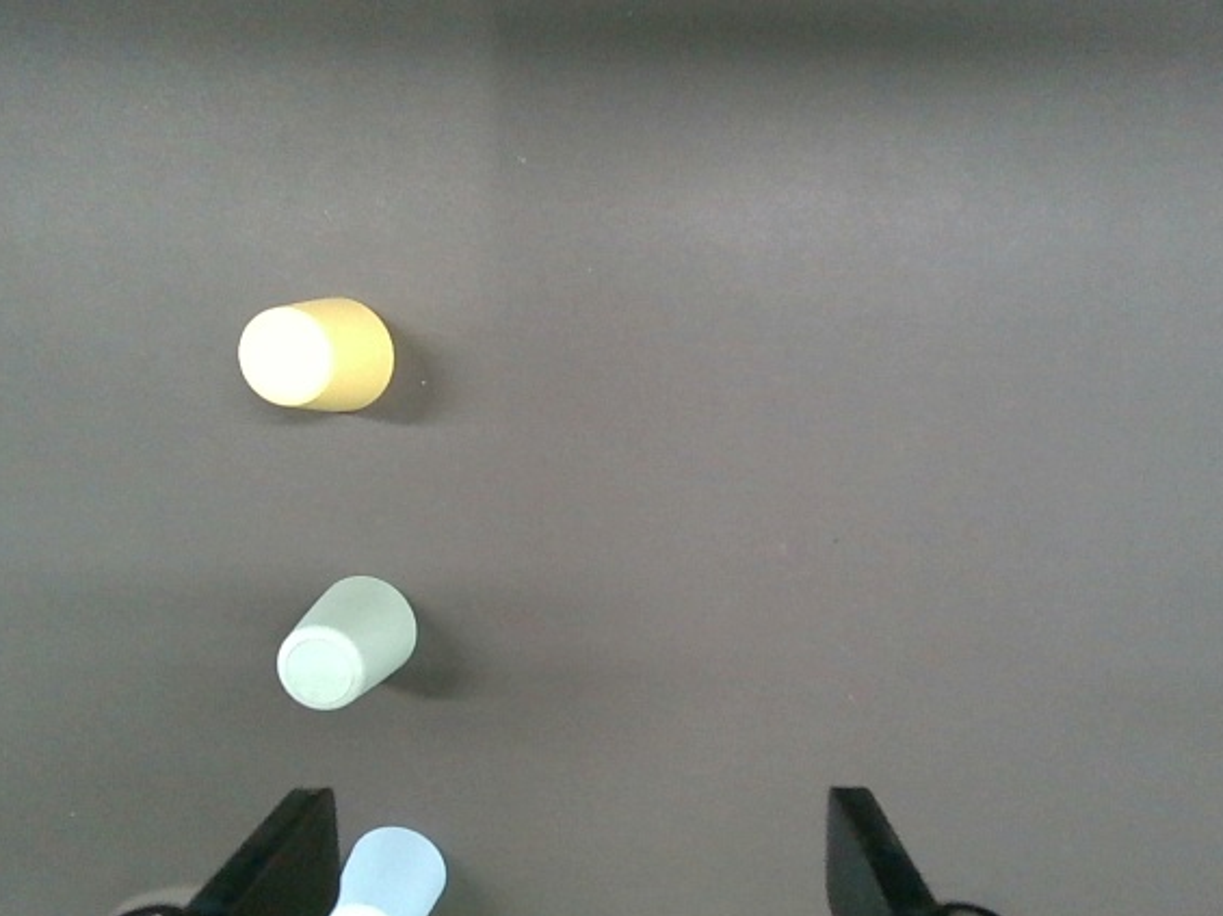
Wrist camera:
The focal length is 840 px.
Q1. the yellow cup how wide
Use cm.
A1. 6.8 centimetres

